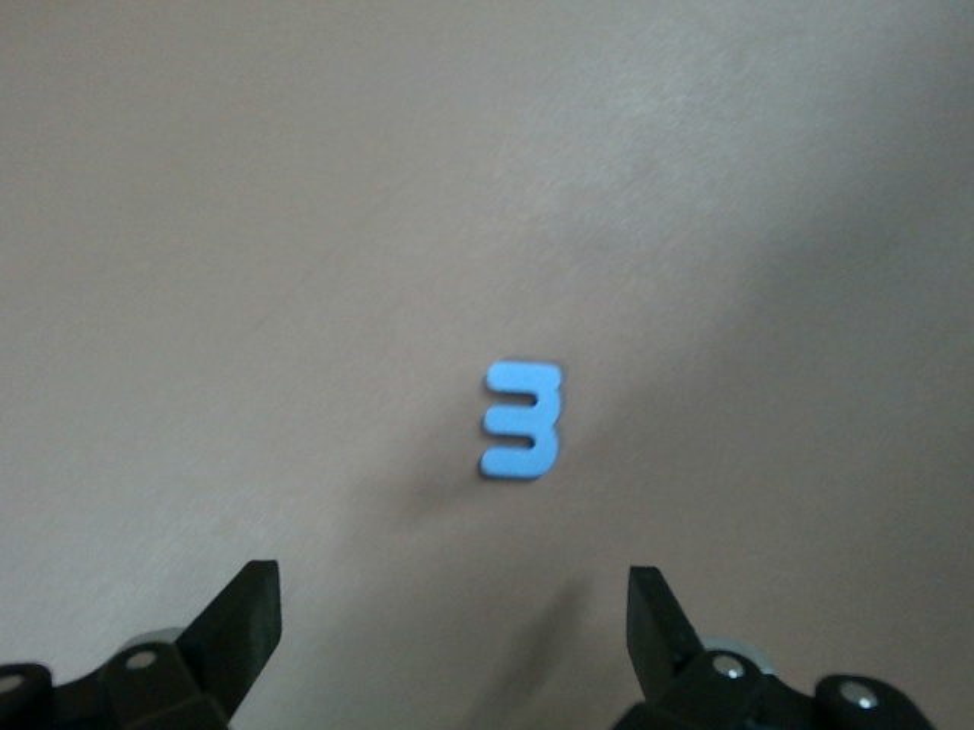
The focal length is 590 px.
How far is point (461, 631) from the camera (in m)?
0.195
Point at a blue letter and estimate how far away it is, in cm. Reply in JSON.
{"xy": [519, 379], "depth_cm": 19.1}
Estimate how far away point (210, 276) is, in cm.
20.0
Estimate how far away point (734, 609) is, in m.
0.196
